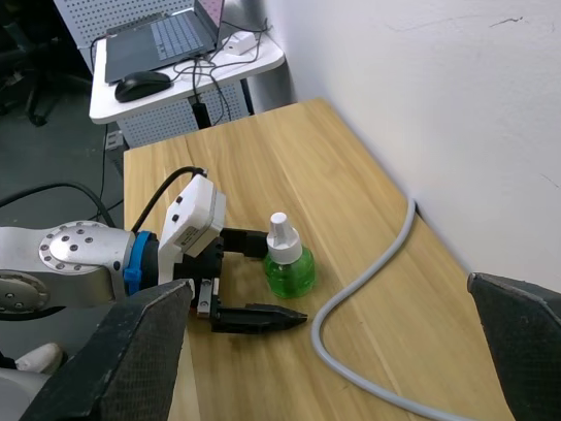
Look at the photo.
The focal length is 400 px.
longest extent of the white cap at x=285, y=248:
1.7 inches
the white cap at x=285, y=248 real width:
1.1 inches
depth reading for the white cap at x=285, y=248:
13.4 inches
